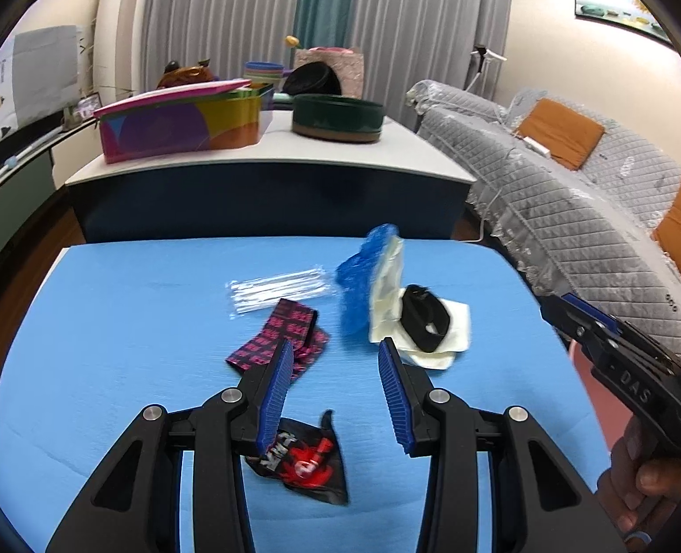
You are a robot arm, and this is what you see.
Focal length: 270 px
Which of these two is further from the camera: the white napkin located at [458, 320], the blue table located at [116, 342]?
A) the white napkin B) the blue table
A) the white napkin
For this image, determine the depth of the spot at [363, 172].
A) 12 in B) 21 in C) 38 in
A) 12 in
Which one's further back, the colourful box located at [178, 121] or the pink-patterned dark wrapper located at [288, 331]?
A) the pink-patterned dark wrapper B) the colourful box
B) the colourful box
What's the camera's distance to the black-and-red wrapper located at [306, 463]?
A) 9 in B) 16 in C) 5 in
C) 5 in
Give me the depth of the dark green round tin located at [337, 117].
A) 3 in B) 25 in C) 7 in D) 13 in
D) 13 in
Okay, the spot at [441, 363] versus the white-topped low table located at [337, 152]: which one's closer to the camera?
A) the white-topped low table located at [337, 152] B) the spot at [441, 363]
B) the spot at [441, 363]
Is it the spot at [415, 104] or the spot at [366, 407] that's farther from the camera?
A) the spot at [366, 407] B) the spot at [415, 104]
B) the spot at [415, 104]
camera to the spot at [349, 341] distance pls
A) 5 in B) 9 in
B) 9 in
